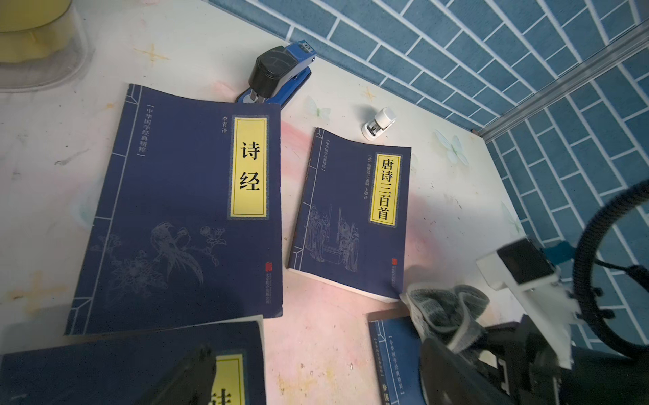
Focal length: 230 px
<question>If fog creeps into the image from the bottom edge, which of the blue stapler or the book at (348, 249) is swallowed first?</question>
<answer>the book</answer>
<question>Would a person facing the camera need to reach to their right to get the cover at (106, 372)?</question>
<answer>yes</answer>
<question>If the cover at (106, 372) were knocked straight sideways toward the farther of the photo's left and right edges, which edge would it head for, left or right?</question>
<answer>right</answer>
